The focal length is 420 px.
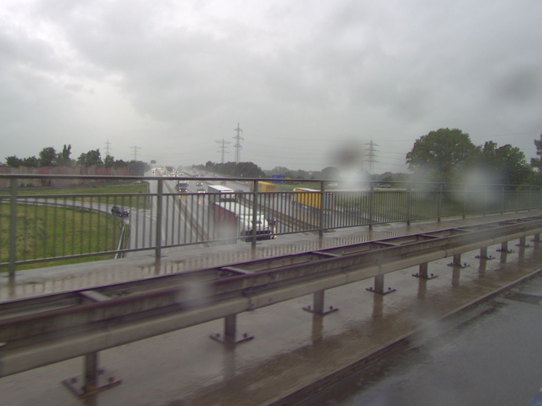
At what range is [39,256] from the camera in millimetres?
35321

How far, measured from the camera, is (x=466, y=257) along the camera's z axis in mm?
8461

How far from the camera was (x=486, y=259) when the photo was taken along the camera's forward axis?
27.4 feet

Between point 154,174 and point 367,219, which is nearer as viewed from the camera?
point 154,174

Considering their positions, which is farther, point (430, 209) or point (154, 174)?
point (430, 209)

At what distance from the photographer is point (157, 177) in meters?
6.88

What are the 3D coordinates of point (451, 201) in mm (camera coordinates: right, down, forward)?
(6449, -80, 16365)

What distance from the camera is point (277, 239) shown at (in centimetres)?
926

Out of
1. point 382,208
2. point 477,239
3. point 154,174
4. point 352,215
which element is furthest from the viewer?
point 382,208

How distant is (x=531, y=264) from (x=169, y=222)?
626 cm

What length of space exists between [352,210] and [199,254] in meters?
30.0

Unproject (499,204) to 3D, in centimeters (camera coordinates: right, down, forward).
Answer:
(996, 3, 2029)

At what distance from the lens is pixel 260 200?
29.3ft

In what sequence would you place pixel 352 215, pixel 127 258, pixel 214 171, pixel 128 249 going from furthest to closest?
pixel 128 249, pixel 127 258, pixel 352 215, pixel 214 171

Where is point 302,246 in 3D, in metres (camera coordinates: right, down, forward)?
(0.59, 0.82, 8.67)

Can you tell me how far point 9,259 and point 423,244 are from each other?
34.9 metres

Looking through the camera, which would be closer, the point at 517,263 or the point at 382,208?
the point at 517,263

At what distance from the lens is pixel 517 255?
8.96 meters

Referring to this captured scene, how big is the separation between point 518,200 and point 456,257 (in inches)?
653

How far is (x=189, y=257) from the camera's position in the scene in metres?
38.0

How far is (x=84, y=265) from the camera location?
107 feet

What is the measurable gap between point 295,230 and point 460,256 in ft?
10.7

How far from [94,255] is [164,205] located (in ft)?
108
